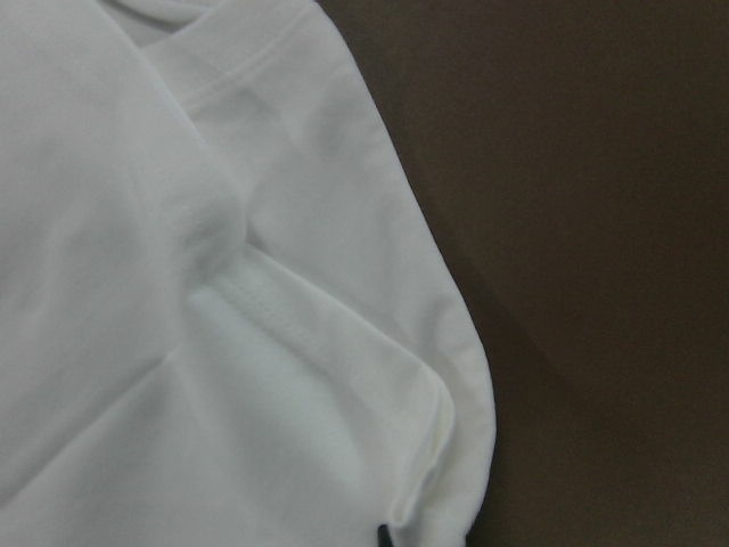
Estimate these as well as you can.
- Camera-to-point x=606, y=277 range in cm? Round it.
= 17
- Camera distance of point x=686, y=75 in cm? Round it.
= 17
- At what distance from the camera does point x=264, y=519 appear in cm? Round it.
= 16
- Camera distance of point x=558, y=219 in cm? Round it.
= 17
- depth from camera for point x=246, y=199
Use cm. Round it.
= 17
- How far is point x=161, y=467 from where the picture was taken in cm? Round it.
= 16
